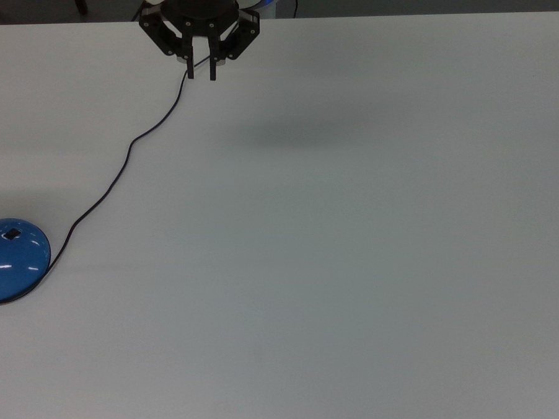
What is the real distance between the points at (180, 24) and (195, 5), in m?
0.062
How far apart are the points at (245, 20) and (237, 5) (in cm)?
1.7
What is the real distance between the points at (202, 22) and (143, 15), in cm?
6.3
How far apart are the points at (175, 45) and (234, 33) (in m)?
0.071
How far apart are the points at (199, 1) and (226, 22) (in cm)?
6.4
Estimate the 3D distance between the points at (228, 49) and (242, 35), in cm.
2.9
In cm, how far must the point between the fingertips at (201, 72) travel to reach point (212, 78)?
1.8
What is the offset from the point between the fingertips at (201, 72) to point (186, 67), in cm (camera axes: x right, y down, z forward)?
-1.5, -0.1, -2.1
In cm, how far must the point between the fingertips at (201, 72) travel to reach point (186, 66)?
2.7
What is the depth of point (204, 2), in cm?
54.6
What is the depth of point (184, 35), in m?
0.611
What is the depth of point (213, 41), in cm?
62.2
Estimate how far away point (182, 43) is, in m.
0.622
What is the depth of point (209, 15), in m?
0.562
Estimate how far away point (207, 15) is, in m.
0.560
